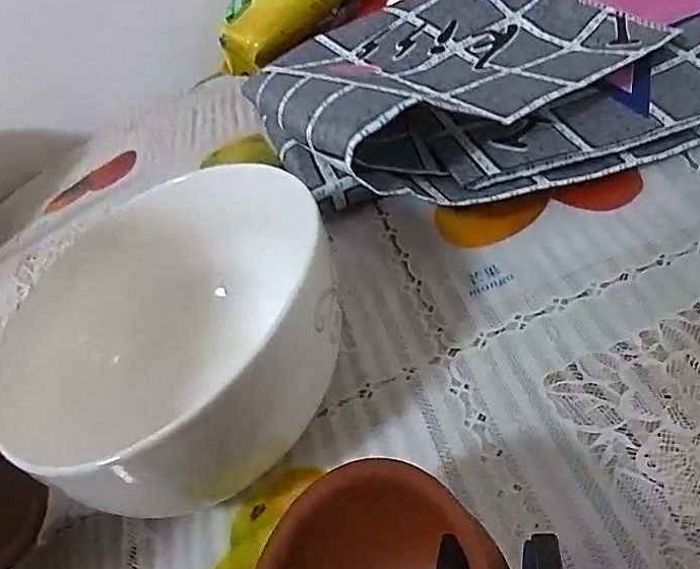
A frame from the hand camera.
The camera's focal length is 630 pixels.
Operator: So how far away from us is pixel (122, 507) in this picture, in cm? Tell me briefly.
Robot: Roughly 15.7 cm from the viewpoint.
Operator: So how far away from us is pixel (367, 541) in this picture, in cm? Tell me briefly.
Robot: Roughly 11.7 cm from the viewpoint.
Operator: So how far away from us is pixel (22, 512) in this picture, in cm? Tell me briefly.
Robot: Roughly 18.5 cm from the viewpoint.
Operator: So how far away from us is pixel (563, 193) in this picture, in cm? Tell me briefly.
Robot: Roughly 23.6 cm from the viewpoint.
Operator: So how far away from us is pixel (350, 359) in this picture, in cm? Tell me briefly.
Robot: Roughly 21.5 cm from the viewpoint.
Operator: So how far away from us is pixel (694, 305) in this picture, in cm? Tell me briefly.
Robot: Roughly 17.6 cm from the viewpoint.
